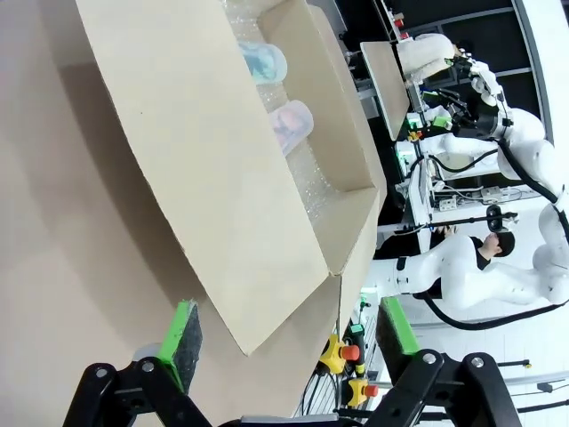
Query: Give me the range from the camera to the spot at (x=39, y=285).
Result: around 7.2 inches
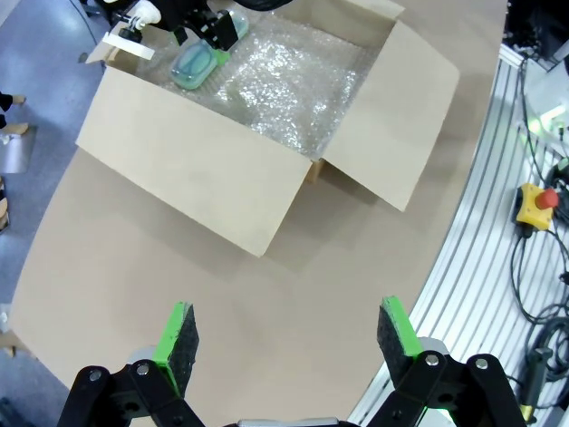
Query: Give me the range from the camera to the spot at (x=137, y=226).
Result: around 18.1 inches
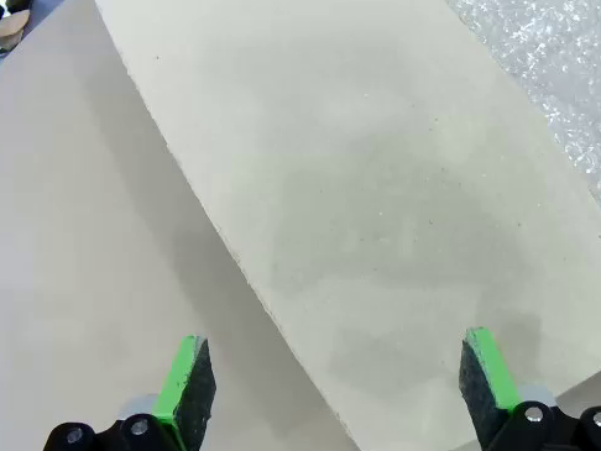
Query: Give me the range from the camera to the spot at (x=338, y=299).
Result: around 6.6 inches
